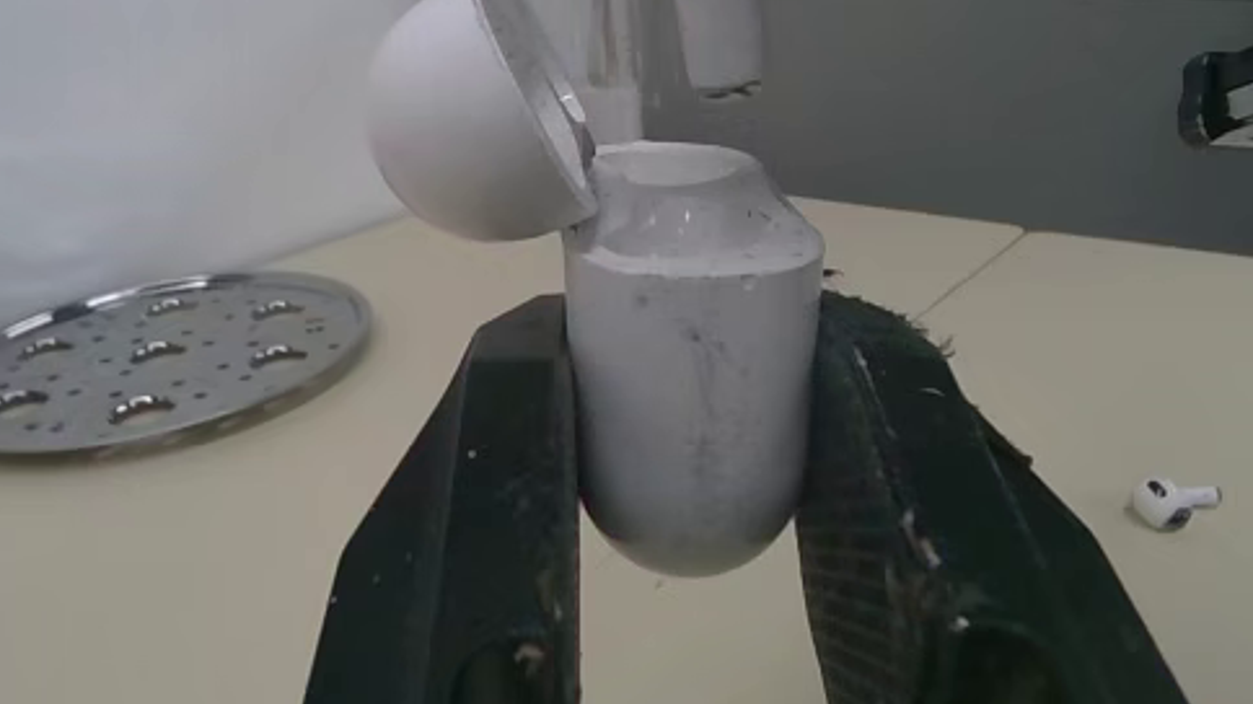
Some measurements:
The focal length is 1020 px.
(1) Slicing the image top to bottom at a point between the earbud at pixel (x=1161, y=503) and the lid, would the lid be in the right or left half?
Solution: left
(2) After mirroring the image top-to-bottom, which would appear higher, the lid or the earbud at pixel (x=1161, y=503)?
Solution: the earbud
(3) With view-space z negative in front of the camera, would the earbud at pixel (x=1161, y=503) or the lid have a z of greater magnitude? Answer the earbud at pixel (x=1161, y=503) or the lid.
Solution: the earbud
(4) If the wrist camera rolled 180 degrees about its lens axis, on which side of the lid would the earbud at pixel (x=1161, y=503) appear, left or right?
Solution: left
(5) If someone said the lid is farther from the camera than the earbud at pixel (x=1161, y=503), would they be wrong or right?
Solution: wrong
